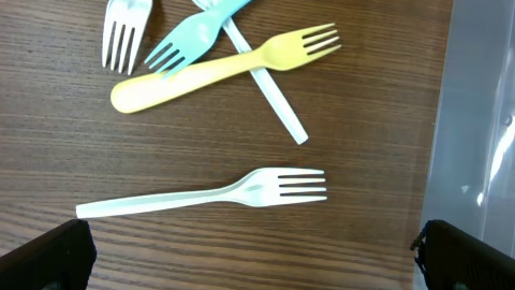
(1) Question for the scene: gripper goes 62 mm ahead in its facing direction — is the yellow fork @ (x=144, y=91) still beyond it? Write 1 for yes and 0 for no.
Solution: 1
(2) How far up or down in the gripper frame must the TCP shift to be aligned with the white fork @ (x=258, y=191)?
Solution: 3.2 in down
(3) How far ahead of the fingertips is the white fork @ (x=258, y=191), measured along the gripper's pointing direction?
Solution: 4.8 in
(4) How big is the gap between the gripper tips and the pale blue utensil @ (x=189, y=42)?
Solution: 6.5 in
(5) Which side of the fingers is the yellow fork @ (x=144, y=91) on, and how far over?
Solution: 3.0 in left
